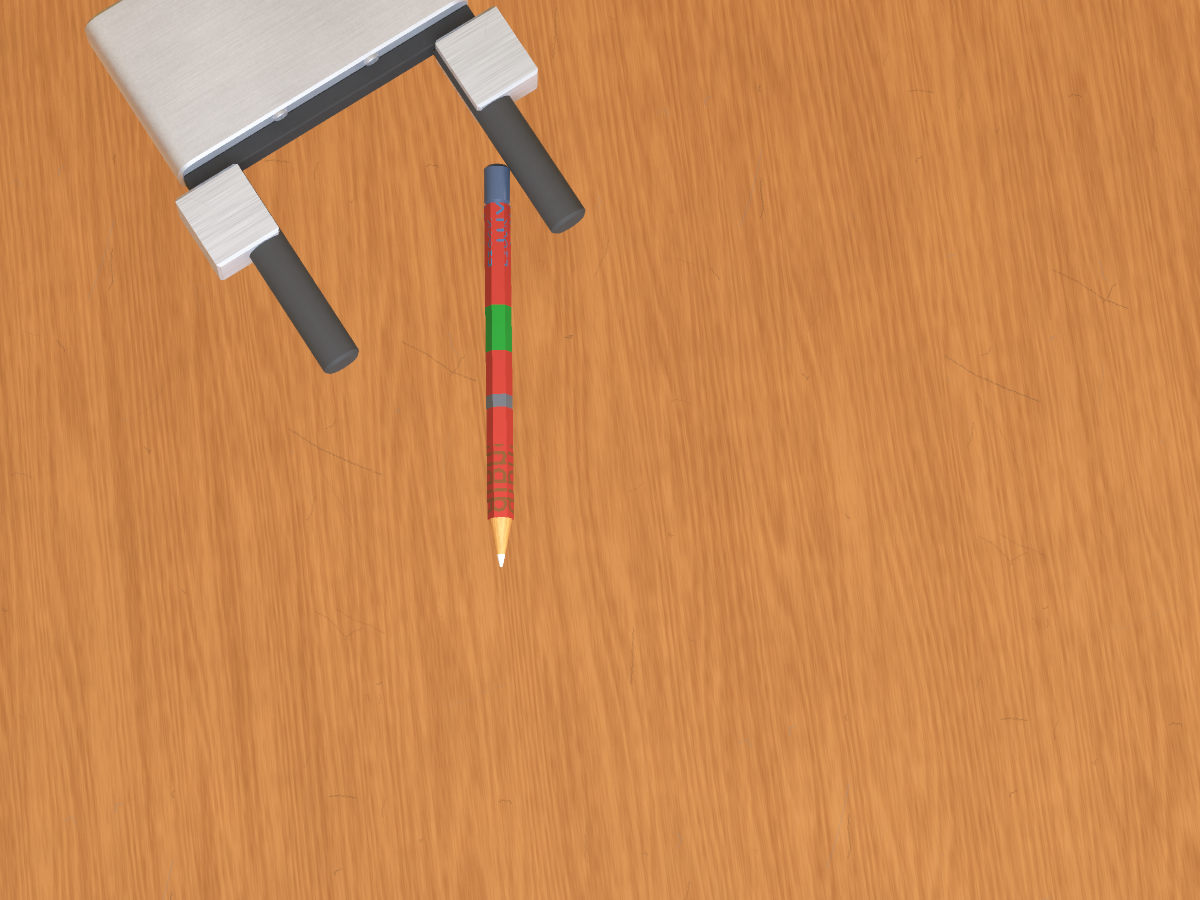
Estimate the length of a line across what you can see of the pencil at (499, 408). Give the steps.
Actual size: about 12.9 cm
Opposite edges: (496, 164), (501, 566)
Apparent size = sqrt((501 - 496)^2 + (566 - 164)^2) = 402 px
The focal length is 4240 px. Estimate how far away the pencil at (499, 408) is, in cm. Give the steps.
Depth = focal length * actual size / apparent size = 4240 * 12.9 / 402 = 136.1 cm
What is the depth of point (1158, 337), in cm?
237.3
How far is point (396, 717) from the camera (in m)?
2.31
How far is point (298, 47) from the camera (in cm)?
134.0
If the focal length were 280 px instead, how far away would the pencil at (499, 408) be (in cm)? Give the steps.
Depth = focal length * actual size / apparent size = 280 * 12.9 / 402 = 9.0 cm
